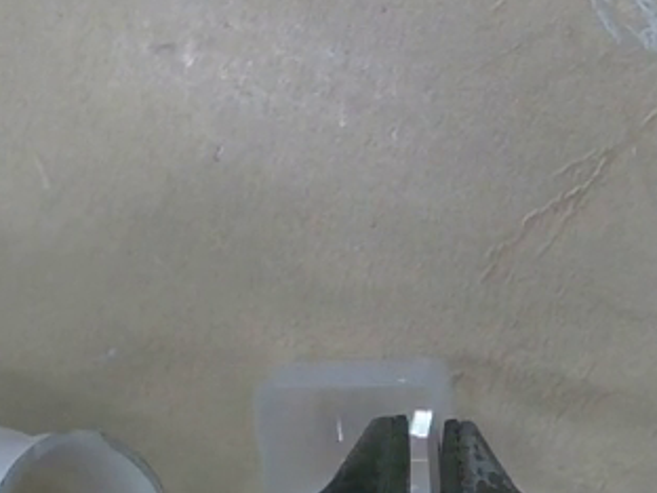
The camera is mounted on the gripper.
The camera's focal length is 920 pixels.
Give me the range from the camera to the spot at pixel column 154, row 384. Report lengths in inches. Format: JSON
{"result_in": 9.2}
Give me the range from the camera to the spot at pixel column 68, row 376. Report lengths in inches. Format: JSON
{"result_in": 9.5}
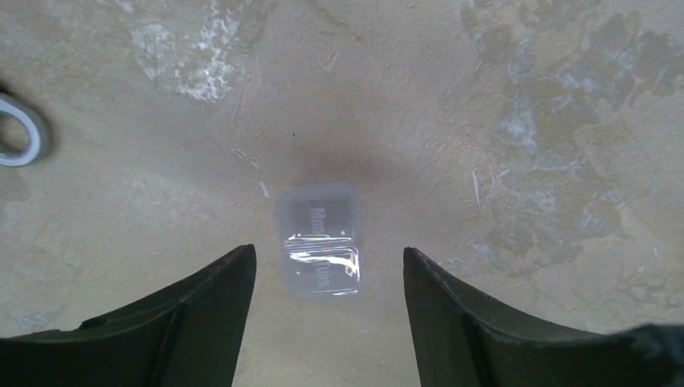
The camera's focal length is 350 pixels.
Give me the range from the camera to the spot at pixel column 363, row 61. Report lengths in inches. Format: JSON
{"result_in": 6.7}
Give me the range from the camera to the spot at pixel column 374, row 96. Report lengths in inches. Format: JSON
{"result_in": 6.9}
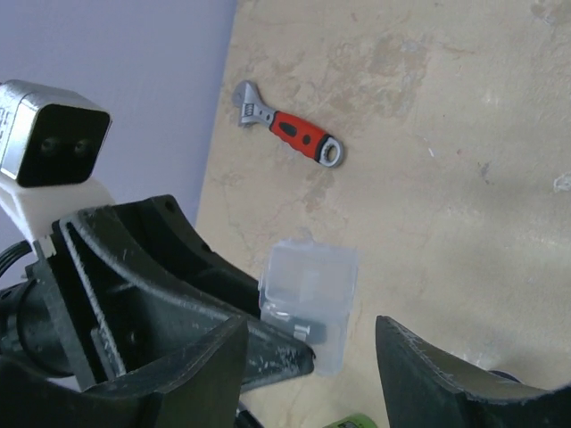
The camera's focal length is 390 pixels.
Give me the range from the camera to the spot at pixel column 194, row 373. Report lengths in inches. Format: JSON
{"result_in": 3.3}
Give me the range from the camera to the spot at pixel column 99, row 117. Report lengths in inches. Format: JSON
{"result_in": 7.8}
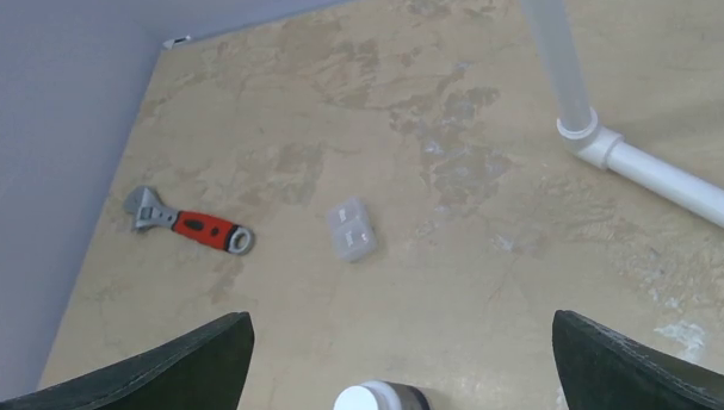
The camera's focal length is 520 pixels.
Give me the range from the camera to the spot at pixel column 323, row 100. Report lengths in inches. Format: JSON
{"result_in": 25.7}
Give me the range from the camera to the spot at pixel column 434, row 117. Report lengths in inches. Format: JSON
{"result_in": 21.9}
